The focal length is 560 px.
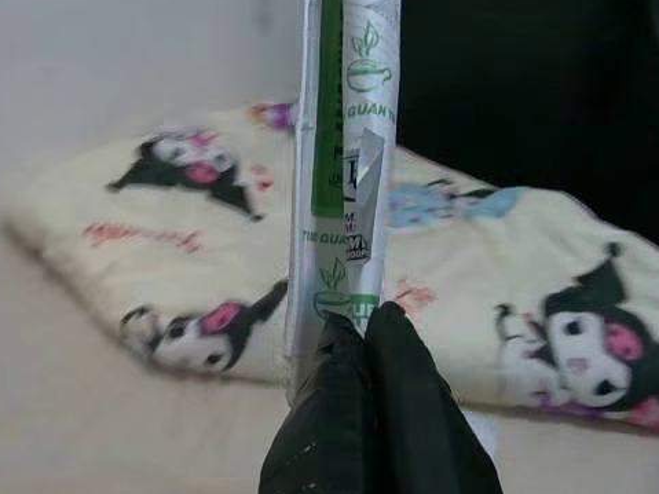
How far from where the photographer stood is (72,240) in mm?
694

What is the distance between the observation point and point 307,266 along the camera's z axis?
0.130 metres

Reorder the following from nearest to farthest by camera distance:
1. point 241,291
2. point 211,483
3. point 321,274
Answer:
point 321,274 < point 211,483 < point 241,291

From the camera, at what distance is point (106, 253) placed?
68.0 centimetres

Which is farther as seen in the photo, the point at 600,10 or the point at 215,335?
the point at 600,10

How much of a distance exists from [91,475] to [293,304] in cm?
47.5

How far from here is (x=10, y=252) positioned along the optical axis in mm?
783

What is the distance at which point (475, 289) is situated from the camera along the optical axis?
628 millimetres

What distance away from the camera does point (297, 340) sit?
13.0 cm

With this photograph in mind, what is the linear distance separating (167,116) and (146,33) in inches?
5.27

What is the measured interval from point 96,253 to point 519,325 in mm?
498

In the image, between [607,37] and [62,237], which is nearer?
[62,237]

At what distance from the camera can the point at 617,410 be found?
1.911ft

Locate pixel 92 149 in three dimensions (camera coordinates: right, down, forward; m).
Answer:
(-0.368, -0.152, 0.862)

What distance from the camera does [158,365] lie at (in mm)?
624

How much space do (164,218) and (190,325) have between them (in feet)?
0.759

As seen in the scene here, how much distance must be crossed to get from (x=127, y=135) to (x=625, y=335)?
0.752m

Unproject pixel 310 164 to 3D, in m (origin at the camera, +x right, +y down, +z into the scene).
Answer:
(-0.005, -0.019, 0.135)

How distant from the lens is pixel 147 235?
0.726 meters

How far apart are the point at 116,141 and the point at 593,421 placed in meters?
0.772

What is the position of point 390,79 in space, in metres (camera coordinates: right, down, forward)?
(0.013, -0.036, 0.125)

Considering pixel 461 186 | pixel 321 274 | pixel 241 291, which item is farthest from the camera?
pixel 461 186

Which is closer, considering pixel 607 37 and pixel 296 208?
pixel 296 208
